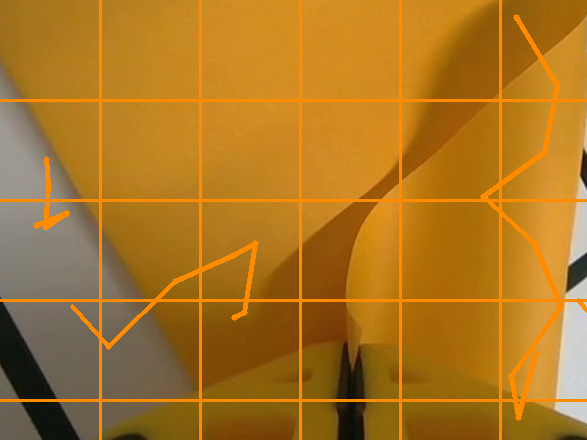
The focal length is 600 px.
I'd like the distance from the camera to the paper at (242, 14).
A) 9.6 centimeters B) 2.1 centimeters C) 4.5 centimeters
A) 9.6 centimeters

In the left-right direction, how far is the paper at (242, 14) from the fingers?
Left 1.8 centimeters

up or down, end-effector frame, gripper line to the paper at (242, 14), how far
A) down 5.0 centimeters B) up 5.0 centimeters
B) up 5.0 centimeters

